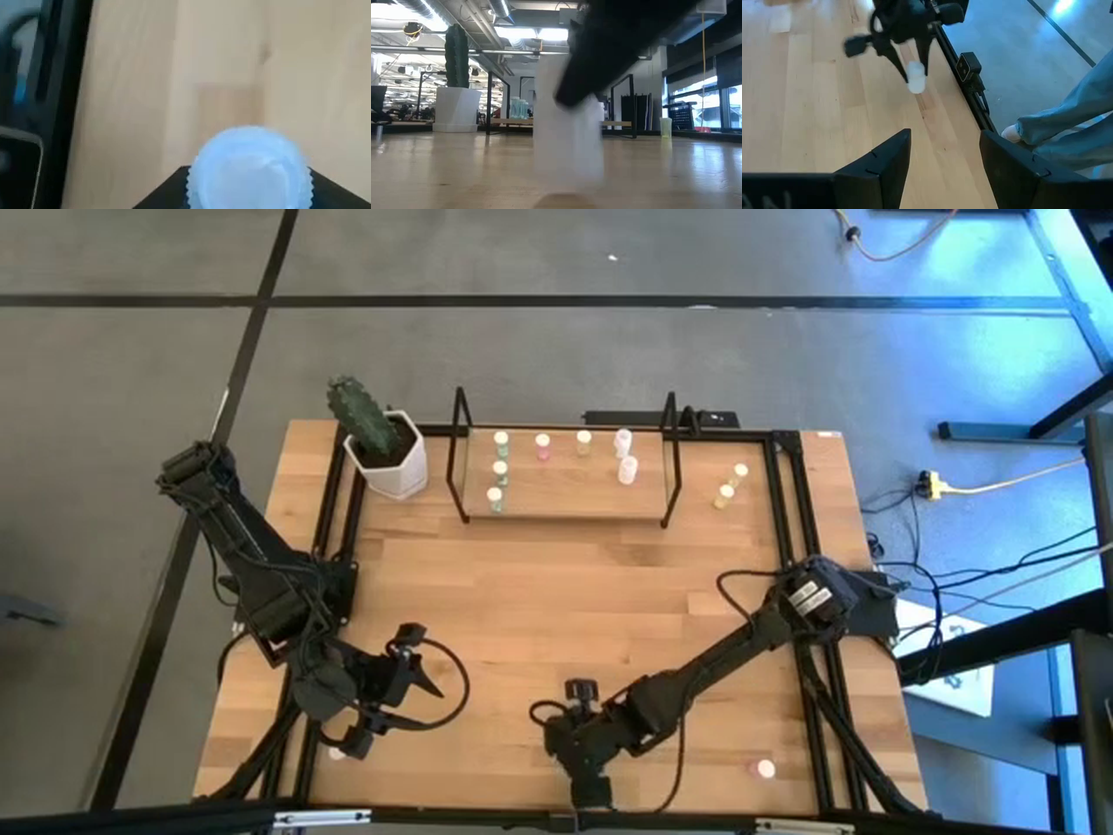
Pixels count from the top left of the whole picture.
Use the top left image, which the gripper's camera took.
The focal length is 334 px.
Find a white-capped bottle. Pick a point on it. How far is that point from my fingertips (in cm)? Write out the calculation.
Where the fingertips would meet: at (245, 179), depth ≈ 10.9 cm
White-capped bottle: at (248, 188), depth ≈ 8.3 cm
Forward = object depth − fingertip depth = 8.3 − 10.9 = -2.6 cm
Right of the fingertips ≈ -0.2 cm
Down from the fingertips ≈ -0.2 cm
Straight-line distance = √(forward² + right² + down²) = √((-2.6)² + (-0.2)² + (-0.2)²) = 2.6 cm
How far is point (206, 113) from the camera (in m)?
0.158
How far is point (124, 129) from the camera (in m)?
0.163
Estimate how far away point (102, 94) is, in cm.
17.0
